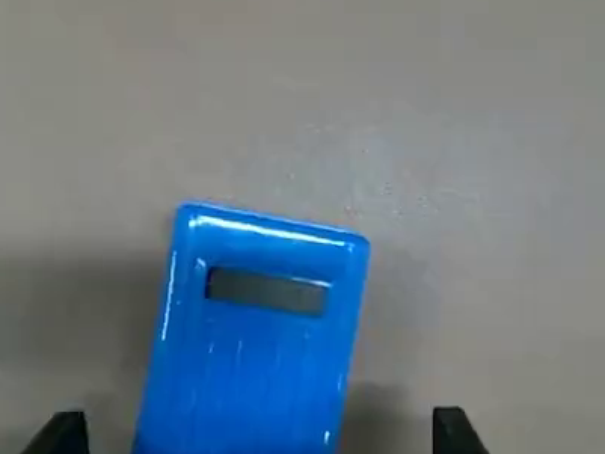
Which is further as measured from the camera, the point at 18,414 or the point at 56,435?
the point at 18,414

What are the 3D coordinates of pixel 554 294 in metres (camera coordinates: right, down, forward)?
(0.079, 0.021, 0.183)

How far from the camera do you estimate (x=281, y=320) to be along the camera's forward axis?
149mm

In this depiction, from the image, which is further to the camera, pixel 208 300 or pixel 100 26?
pixel 100 26

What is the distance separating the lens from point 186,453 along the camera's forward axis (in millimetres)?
148

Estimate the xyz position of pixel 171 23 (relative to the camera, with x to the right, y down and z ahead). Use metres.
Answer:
(-0.041, -0.064, 0.180)

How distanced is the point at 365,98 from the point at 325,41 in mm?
22

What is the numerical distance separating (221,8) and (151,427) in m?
0.12

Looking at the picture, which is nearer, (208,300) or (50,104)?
(208,300)

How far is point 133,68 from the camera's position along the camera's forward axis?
0.18m

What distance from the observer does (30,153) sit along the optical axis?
17.7cm

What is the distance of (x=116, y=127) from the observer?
178 mm

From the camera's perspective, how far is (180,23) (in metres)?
0.18

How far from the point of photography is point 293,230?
0.15m

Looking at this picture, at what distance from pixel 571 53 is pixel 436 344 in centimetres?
10.2

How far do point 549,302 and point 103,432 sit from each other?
14.3 centimetres

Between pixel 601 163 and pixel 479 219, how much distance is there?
44 millimetres

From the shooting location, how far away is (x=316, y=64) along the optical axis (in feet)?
0.59

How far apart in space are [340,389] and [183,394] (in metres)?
0.04

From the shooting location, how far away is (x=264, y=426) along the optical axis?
150mm

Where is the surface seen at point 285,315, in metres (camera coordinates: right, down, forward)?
(-0.004, 0.022, 0.149)
